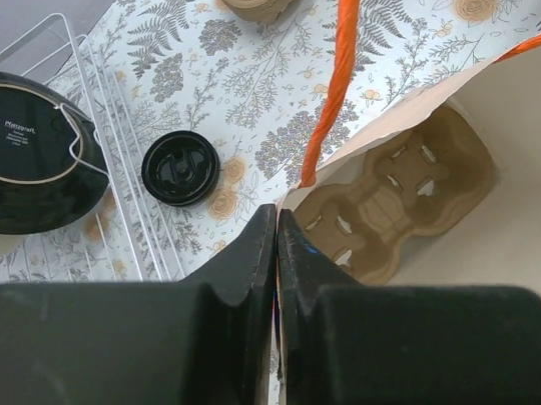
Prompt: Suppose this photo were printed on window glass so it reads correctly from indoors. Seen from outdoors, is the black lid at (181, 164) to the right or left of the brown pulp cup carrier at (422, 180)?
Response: Right.

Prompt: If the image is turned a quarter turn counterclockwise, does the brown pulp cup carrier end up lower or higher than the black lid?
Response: Higher.

